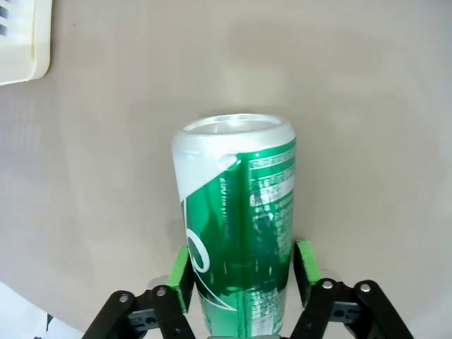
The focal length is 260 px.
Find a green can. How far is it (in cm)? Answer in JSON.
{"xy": [240, 205], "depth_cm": 9.5}
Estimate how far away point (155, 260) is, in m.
0.188
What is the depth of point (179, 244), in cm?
17.4
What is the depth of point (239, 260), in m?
0.100
